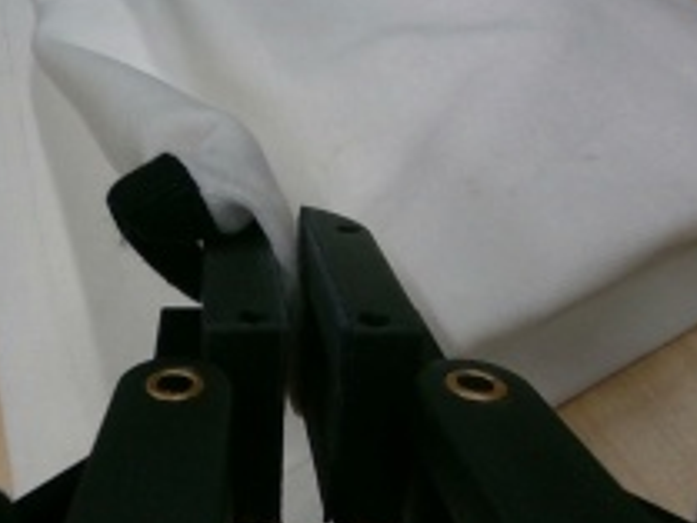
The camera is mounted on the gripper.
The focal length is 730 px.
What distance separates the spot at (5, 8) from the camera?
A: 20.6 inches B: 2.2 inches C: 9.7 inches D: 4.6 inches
C
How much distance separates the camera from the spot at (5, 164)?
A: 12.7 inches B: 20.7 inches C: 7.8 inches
C
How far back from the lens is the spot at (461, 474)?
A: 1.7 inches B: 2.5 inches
B
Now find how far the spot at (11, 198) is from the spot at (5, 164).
0.6 inches
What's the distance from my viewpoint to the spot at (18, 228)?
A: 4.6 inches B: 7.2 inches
B
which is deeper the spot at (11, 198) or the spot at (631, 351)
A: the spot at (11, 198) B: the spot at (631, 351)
A
